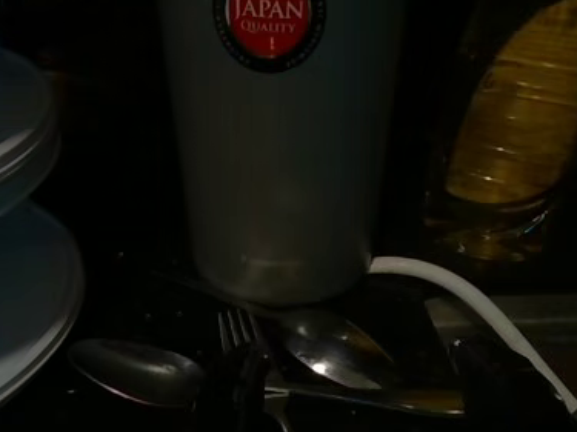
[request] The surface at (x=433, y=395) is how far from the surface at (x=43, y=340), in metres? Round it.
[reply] Roughly 0.19 metres
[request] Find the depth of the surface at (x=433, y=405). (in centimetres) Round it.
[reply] Roughly 29 centimetres
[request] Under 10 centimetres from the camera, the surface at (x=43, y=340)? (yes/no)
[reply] No
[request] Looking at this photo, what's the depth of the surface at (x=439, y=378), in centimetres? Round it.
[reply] Roughly 31 centimetres
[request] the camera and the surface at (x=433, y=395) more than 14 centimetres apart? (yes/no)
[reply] Yes
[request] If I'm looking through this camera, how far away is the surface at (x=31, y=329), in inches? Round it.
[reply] Roughly 12 inches
